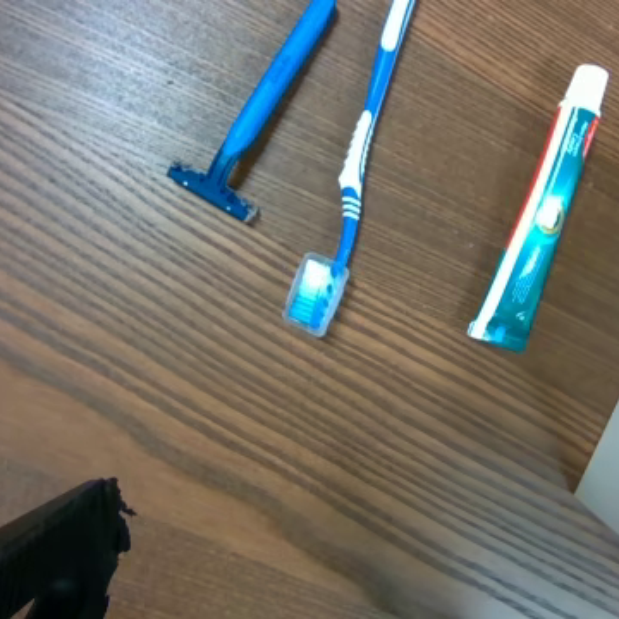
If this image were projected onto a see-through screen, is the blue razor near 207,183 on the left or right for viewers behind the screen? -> Right.
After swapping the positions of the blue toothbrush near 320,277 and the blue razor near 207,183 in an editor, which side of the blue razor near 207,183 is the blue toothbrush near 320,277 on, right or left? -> Left.
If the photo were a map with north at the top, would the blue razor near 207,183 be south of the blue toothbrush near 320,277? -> No.
